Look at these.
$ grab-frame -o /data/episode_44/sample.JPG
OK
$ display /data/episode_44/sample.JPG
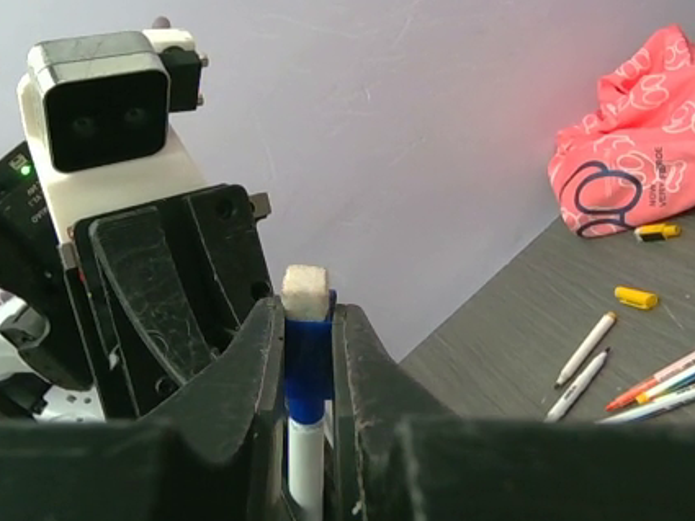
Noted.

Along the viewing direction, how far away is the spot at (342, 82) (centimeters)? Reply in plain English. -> Around 74.2 cm.
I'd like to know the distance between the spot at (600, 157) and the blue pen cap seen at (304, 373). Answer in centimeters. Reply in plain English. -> Roughly 60.5 cm.
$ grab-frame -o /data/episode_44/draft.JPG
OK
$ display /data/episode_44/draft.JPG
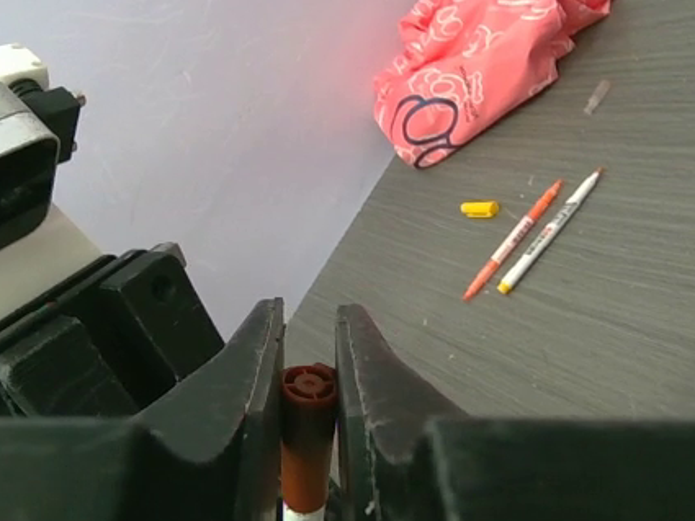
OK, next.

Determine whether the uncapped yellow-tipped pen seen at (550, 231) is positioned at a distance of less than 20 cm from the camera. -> No.
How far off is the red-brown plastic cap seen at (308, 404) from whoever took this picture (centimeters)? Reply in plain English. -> It's about 11.6 cm away.
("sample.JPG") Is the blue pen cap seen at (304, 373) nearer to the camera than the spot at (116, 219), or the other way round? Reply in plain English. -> The blue pen cap seen at (304, 373), it seems.
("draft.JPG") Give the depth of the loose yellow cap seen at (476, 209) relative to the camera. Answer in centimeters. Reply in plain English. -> Looks like 62.5 cm.
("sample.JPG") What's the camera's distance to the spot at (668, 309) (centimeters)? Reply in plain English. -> I'd estimate 55.6 cm.
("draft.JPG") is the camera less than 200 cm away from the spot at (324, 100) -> Yes.
